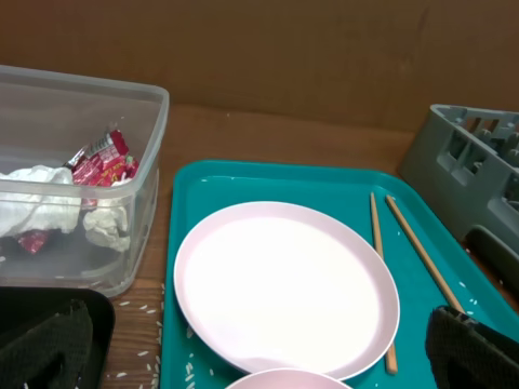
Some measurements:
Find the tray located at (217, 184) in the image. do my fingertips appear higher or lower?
Lower
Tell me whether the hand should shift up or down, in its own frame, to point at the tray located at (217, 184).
Down
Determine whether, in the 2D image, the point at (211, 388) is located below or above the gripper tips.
Below
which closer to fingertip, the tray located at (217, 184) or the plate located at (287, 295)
The plate
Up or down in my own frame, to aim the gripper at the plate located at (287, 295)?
Down
